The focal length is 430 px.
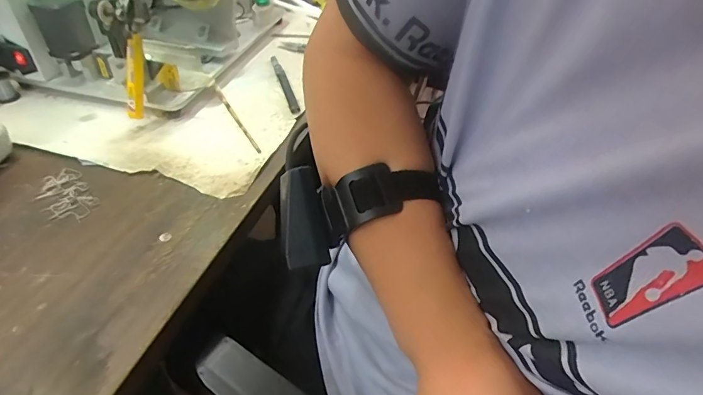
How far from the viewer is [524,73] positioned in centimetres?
22.5

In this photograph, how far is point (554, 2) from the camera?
0.200 metres

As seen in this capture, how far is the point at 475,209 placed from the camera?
254 mm

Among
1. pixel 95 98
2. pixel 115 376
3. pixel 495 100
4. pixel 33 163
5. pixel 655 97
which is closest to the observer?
pixel 655 97

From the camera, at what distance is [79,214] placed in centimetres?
38.6

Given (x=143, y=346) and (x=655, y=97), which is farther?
(x=143, y=346)

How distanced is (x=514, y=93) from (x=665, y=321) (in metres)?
0.131

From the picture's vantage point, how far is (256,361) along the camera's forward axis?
0.334 metres

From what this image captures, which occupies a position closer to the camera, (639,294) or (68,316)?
(639,294)

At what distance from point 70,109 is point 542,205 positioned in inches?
20.45

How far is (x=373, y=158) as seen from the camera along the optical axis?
0.292 meters

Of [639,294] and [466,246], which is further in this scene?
[466,246]

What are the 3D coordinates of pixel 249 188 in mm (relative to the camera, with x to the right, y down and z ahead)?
(-102, -9, 428)

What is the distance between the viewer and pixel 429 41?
0.295 meters

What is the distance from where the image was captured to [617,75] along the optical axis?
0.173 meters

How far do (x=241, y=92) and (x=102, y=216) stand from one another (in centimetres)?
24.6

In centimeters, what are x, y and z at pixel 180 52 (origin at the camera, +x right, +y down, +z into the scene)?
(-21.3, -18.0, 53.3)

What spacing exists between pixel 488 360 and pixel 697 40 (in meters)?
0.181

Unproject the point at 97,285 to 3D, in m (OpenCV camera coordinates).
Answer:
(-0.196, 0.068, 0.330)

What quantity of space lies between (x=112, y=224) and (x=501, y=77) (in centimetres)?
34.1

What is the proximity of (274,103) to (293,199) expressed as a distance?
279 millimetres

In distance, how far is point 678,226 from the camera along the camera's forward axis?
0.146m

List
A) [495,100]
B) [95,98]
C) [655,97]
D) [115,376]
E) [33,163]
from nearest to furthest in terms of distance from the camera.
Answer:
1. [655,97]
2. [495,100]
3. [115,376]
4. [33,163]
5. [95,98]
